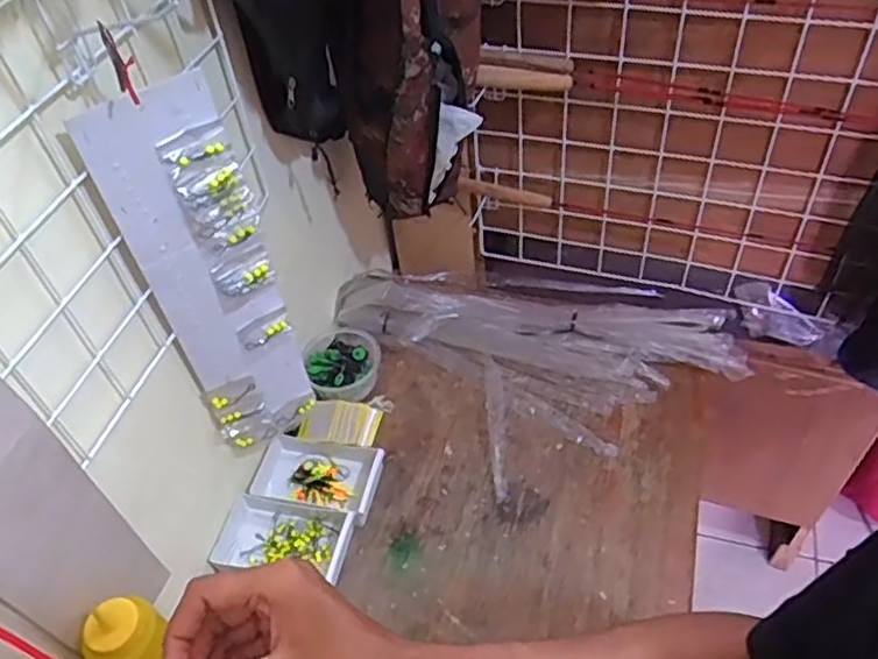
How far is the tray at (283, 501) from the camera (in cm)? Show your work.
Endpoints: (210, 563), (384, 451)
Physical span: about 23.0 cm
Span in the image = sqrt((384 - 210)^2 + (563 - 451)^2) = 207 px
Focal length: about 720 px
Depth = focal length * physical span / span in the image = 720 * 23.0 / 207 = 80.0 cm
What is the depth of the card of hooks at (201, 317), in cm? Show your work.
Endpoints: (119, 99), (285, 432)
Physical span: about 32.9 cm
Span in the image = sqrt((285 - 119)^2 + (432 - 99)^2) = 372 px
Depth = focal length * physical span / span in the image = 720 * 32.9 / 372 = 63.7 cm
